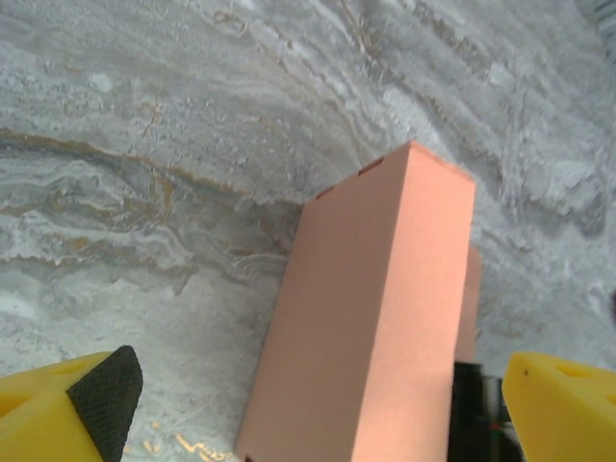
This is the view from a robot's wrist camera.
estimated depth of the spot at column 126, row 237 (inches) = 7.4
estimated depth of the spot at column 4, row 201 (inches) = 6.5
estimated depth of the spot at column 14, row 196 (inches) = 6.6
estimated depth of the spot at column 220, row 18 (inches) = 9.5
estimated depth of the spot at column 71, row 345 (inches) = 6.6
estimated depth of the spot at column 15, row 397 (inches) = 2.8
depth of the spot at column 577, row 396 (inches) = 2.6
